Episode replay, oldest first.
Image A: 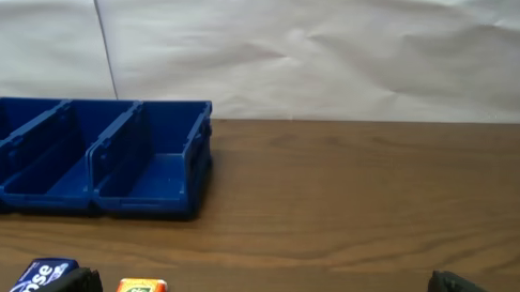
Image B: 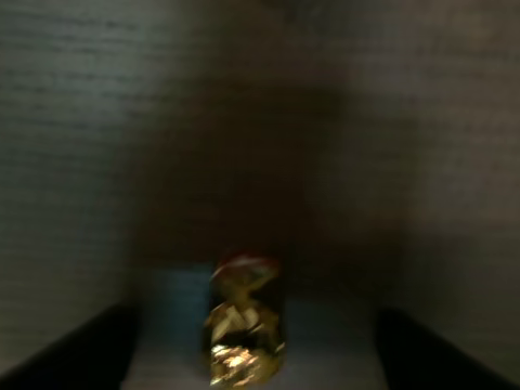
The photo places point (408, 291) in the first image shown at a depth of 29.3cm.
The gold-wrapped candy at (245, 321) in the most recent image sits 8.5cm from the camera.
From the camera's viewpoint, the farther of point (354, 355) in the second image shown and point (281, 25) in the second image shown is point (354, 355) in the second image shown.
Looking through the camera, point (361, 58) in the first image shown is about 56.3cm away.
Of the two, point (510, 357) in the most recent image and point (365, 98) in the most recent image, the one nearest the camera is point (365, 98) in the most recent image.
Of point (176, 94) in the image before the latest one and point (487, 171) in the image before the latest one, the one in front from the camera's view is point (487, 171) in the image before the latest one.
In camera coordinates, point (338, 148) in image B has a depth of 8.8cm.
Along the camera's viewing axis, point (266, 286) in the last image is 8.8cm out.
